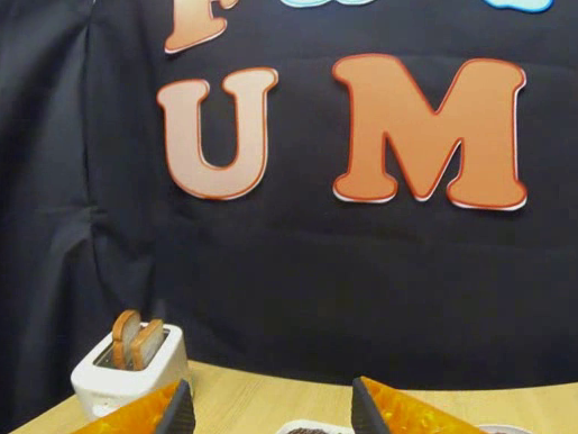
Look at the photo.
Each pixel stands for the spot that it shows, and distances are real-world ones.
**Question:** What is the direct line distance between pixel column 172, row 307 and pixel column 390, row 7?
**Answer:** 0.958 m

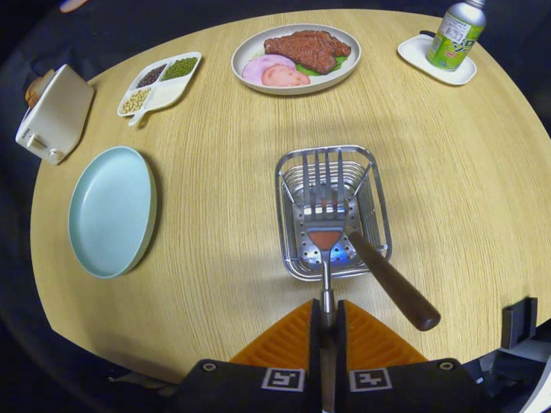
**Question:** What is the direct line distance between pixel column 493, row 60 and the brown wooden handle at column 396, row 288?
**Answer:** 0.590 m

